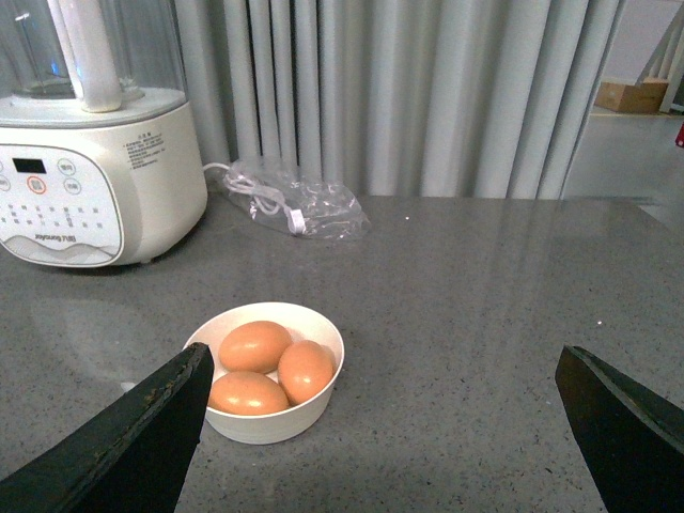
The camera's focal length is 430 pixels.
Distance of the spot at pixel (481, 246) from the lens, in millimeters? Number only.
554

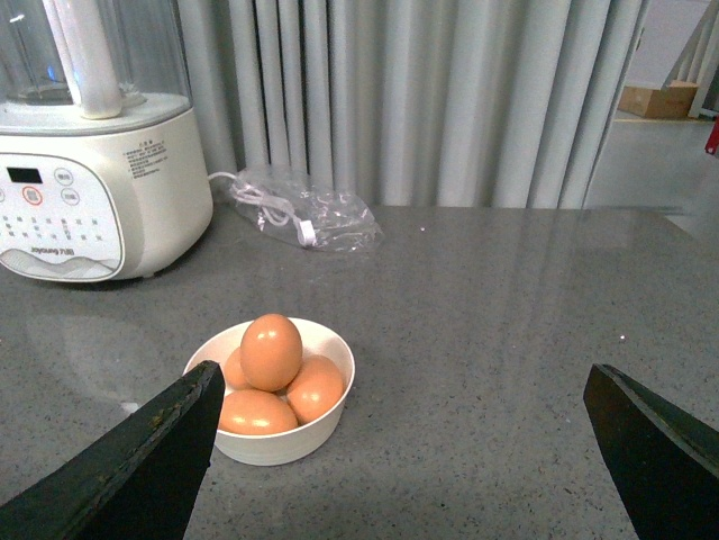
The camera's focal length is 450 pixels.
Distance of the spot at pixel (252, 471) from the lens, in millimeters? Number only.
294

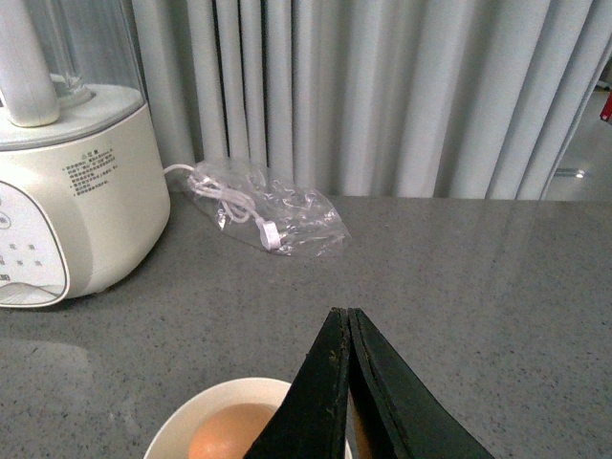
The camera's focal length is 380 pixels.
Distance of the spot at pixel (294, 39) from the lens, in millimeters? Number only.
472

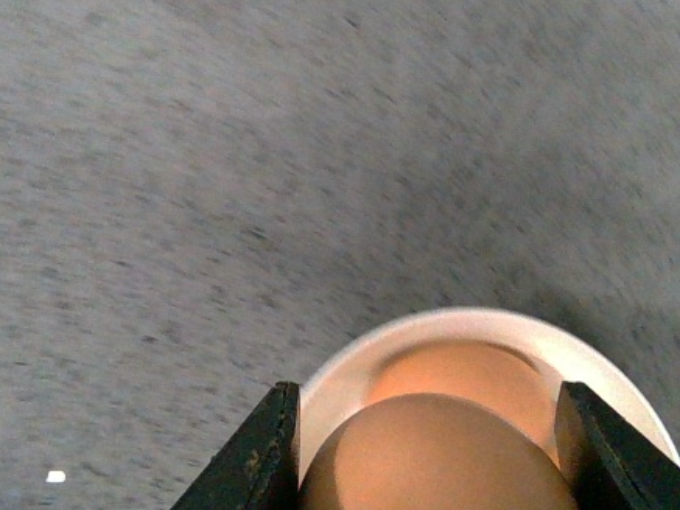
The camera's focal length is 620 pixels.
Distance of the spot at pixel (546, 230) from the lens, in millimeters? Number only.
225

